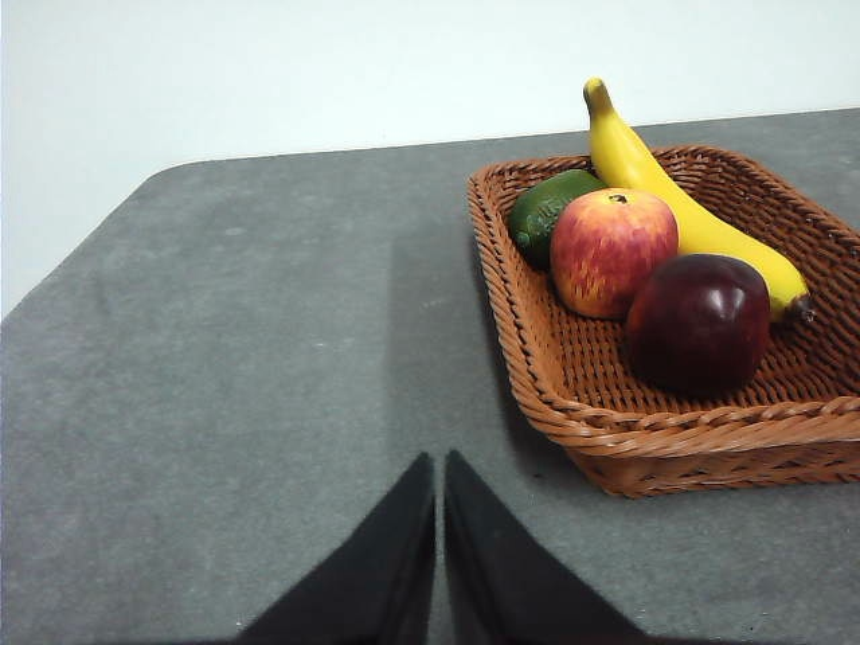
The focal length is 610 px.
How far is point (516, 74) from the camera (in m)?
0.675
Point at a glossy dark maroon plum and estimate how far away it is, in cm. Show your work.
Pixel: (696, 329)
Endpoints: (697, 254), (697, 395)
Size in pixels = 395 − 254 = 141 px
Physical size ≈ 6.5 cm
Depth = focal length × physical size / size in pixels = 610 × 6.5 / 141 = 28.1 cm
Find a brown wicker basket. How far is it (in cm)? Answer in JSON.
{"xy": [640, 440], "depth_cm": 20.7}
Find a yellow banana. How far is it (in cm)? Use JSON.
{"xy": [625, 164], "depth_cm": 39.3}
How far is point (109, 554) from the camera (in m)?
0.250
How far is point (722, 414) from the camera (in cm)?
20.9
